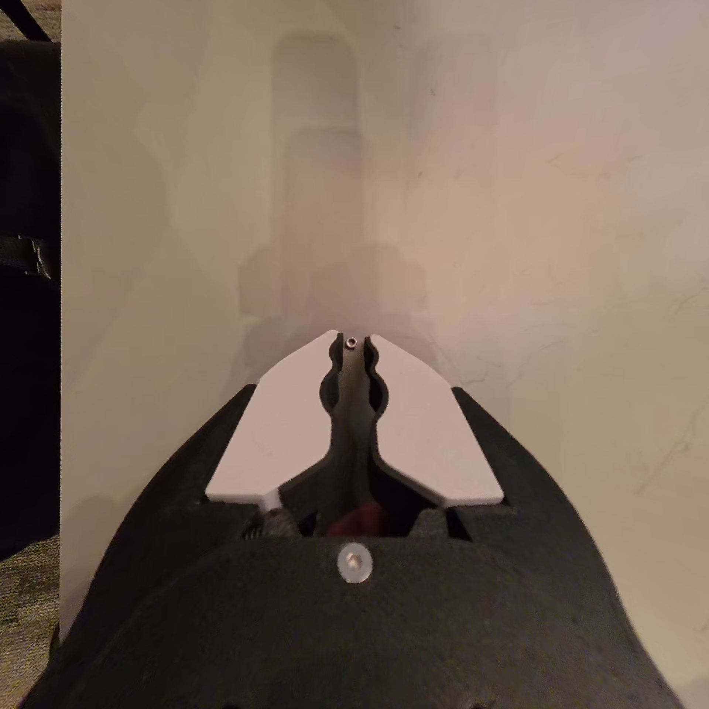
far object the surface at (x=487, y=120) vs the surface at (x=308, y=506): The surface at (x=487, y=120)
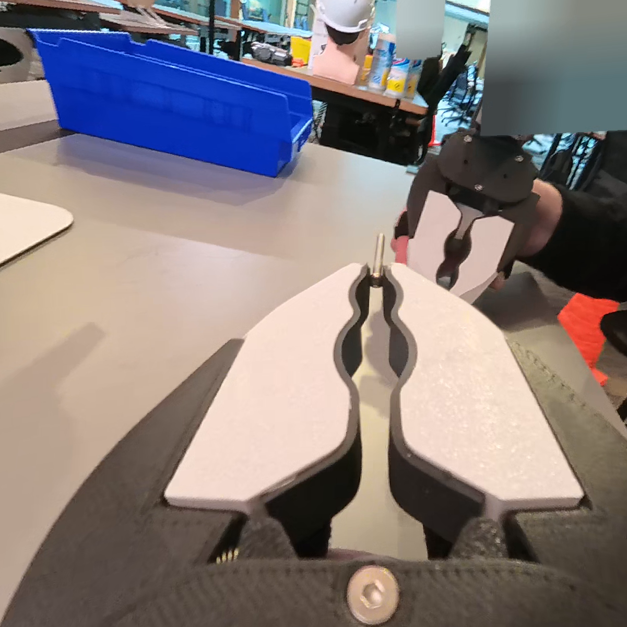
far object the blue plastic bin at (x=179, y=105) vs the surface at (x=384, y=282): The blue plastic bin at (x=179, y=105)
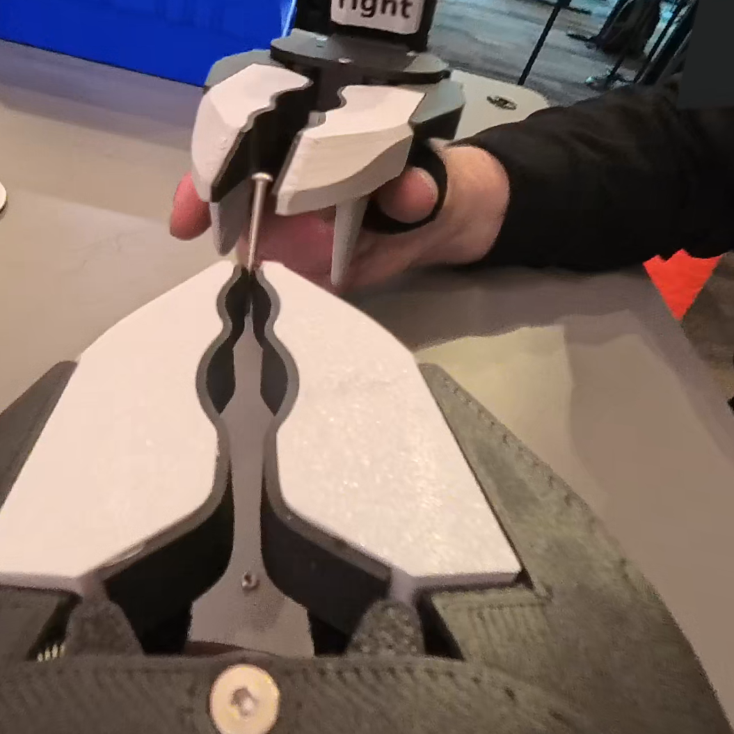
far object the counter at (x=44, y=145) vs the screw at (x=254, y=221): The counter
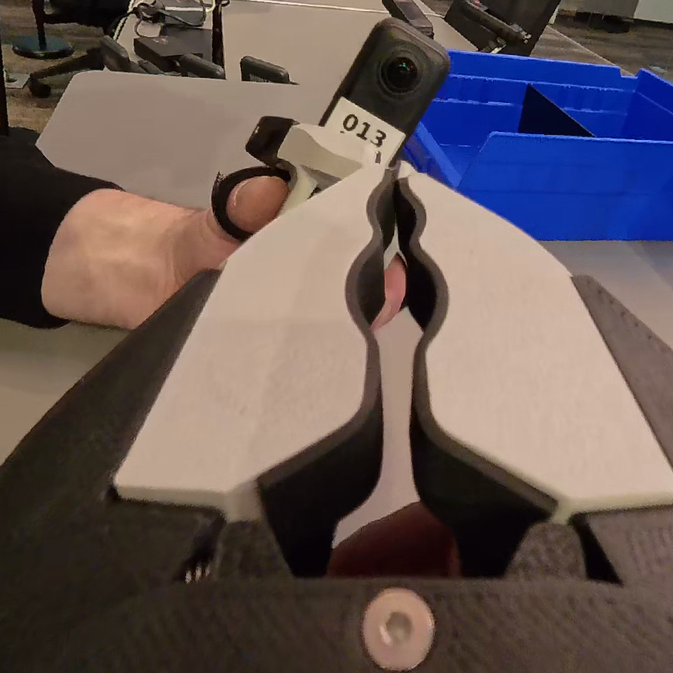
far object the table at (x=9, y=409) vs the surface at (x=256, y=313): The table at (x=9, y=409)
